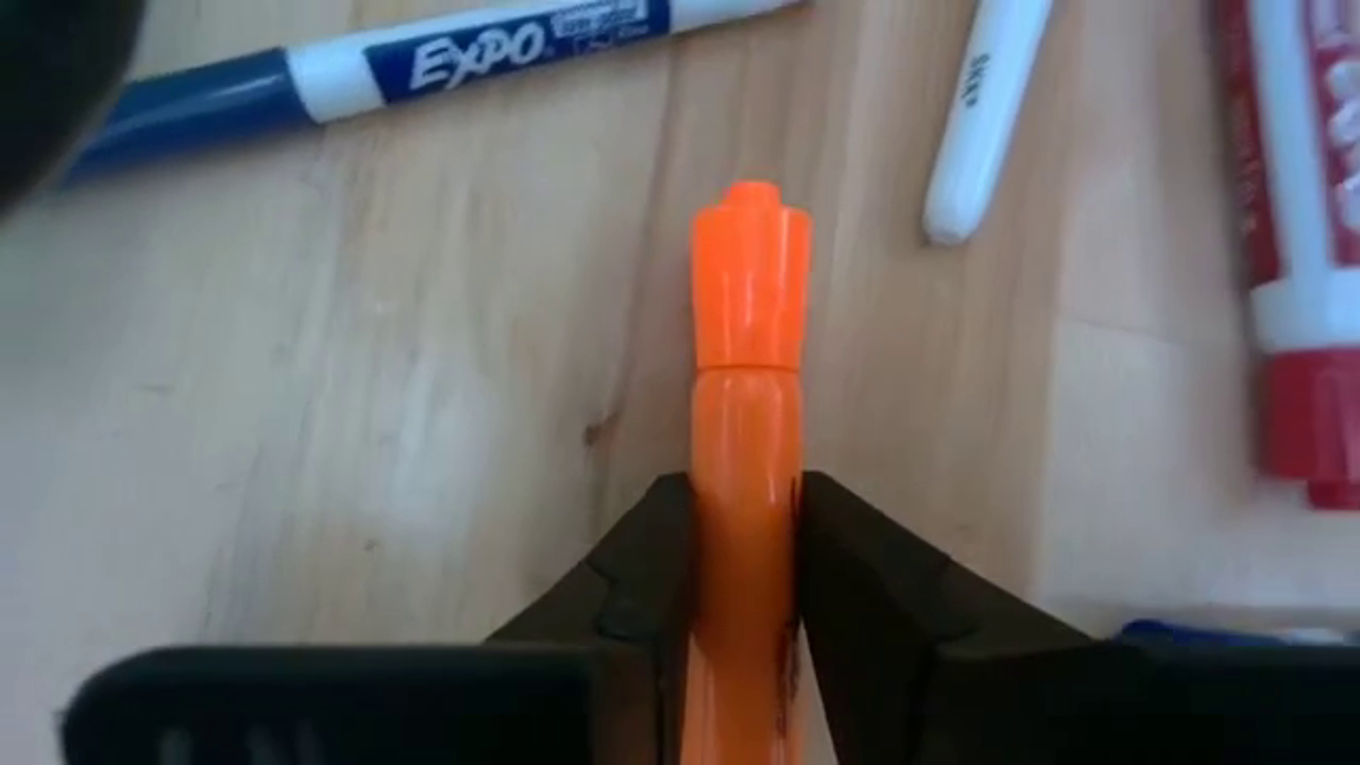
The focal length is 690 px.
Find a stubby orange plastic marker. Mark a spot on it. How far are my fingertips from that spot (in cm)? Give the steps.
Where the fingertips would meet: pixel (748, 509), depth ≈ 11.0 cm
Stubby orange plastic marker: pixel (753, 234), depth ≈ 9.7 cm
Forward = object depth − fingertip depth = 9.7 − 11.0 = -1.3 cm
Right of the fingertips ≈ 0.0 cm
Down from the fingertips ≈ -4.1 cm
Total distance = √(forward² + right² + down²) = √((-1.3)² + 0.0² + (-4.1)²) = 4.3 cm
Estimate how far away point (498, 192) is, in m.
0.113
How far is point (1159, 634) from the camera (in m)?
0.114
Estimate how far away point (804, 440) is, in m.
0.116
